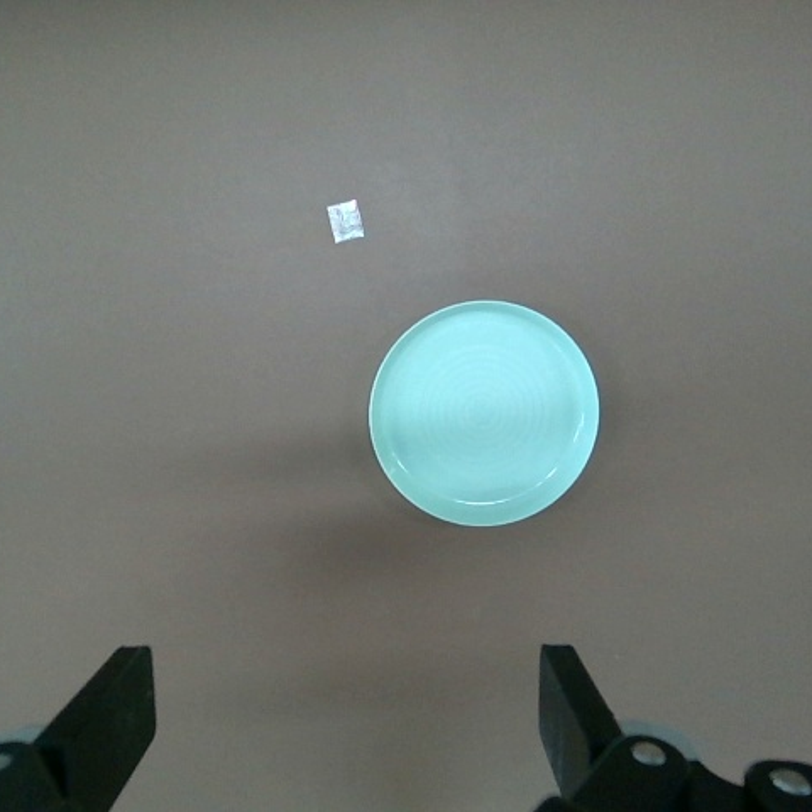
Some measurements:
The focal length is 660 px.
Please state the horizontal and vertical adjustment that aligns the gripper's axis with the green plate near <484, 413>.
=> right by 8.8 cm and up by 2.9 cm
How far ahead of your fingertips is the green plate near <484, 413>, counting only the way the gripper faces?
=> ~38.0 cm
